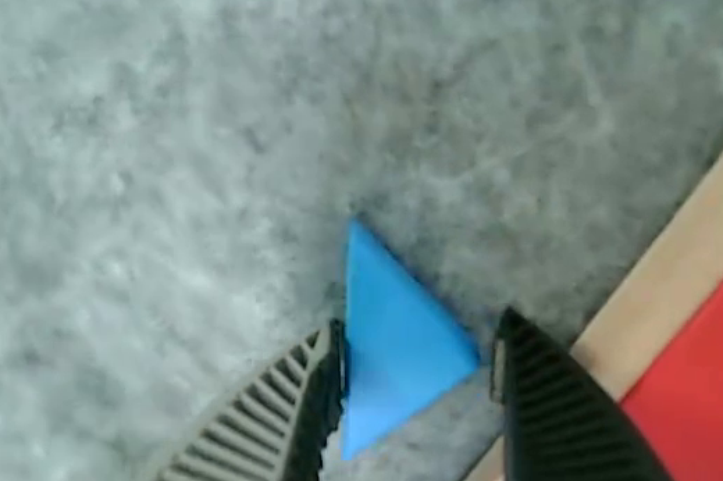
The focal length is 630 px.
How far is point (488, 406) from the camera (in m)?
0.13
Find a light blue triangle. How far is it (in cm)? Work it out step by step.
Pixel: (394, 344)
Endpoints: (346, 339), (474, 342)
Size in pixels = √((474 - 346)² + (342 - 339)²) = 128 px
Real size ≈ 2.3 cm
Distance from the camera = focal length × real size / size in pixels = 630 × 2.3 / 128 = 11.3 cm
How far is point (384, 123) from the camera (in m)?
0.10
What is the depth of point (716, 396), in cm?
11.7
